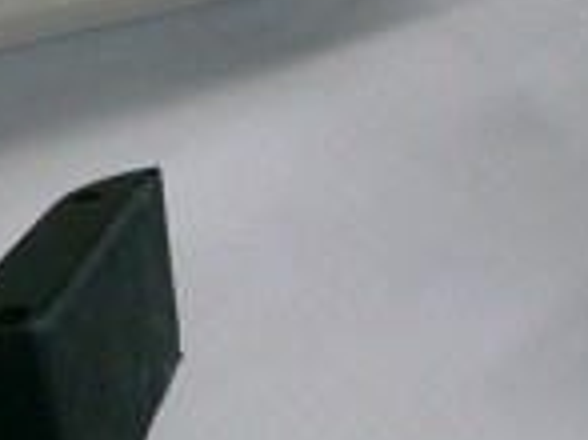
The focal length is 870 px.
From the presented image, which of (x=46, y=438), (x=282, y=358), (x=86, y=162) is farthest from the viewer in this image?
(x=86, y=162)

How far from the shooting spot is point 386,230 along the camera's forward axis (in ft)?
1.048

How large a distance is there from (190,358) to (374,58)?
0.187 meters

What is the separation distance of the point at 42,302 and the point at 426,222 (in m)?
0.262

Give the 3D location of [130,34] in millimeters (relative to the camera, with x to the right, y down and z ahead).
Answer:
(-61, -70, 339)

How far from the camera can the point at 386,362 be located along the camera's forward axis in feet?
0.917

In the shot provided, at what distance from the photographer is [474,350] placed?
29.7 cm

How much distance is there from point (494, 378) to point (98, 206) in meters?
0.220

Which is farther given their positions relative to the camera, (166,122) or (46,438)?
(166,122)

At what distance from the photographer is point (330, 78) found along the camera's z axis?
1.206ft

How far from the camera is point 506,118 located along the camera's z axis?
39.7cm

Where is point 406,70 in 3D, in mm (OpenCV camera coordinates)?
(51, -67, 392)

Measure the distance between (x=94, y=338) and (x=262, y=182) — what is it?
229mm

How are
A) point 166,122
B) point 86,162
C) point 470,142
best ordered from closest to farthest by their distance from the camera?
point 86,162 < point 166,122 < point 470,142

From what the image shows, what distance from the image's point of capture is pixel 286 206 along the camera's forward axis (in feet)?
1.014

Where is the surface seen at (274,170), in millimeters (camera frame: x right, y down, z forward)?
(-6, -18, 319)

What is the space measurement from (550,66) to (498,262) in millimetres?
159

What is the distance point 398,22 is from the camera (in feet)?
1.367

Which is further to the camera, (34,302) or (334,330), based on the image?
(334,330)

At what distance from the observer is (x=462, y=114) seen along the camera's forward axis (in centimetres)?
38.6

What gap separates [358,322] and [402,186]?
2.91 inches

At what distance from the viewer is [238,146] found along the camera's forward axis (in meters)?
0.321

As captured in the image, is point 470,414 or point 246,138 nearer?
point 470,414
